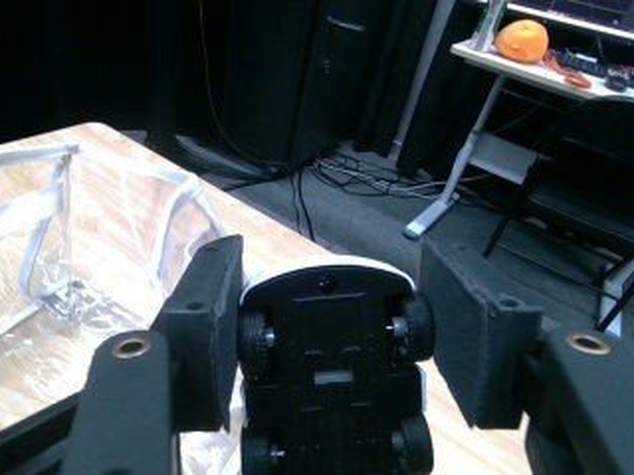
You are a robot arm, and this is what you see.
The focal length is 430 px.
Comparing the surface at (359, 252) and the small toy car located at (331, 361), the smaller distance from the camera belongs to the small toy car located at (331, 361).
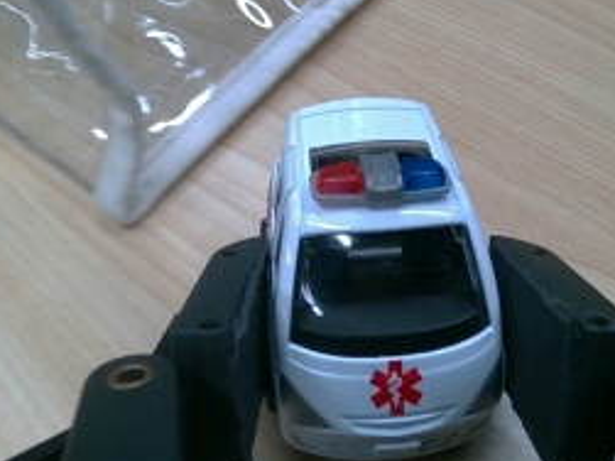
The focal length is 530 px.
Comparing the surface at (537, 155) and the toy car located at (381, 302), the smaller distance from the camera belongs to the toy car located at (381, 302).
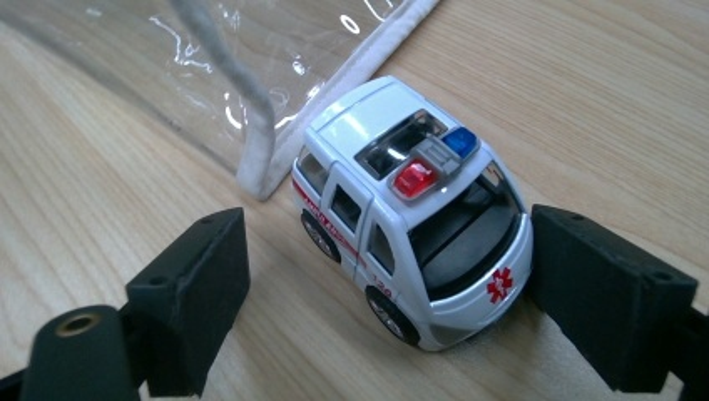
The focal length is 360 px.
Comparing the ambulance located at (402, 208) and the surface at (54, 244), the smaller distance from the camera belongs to the ambulance located at (402, 208).
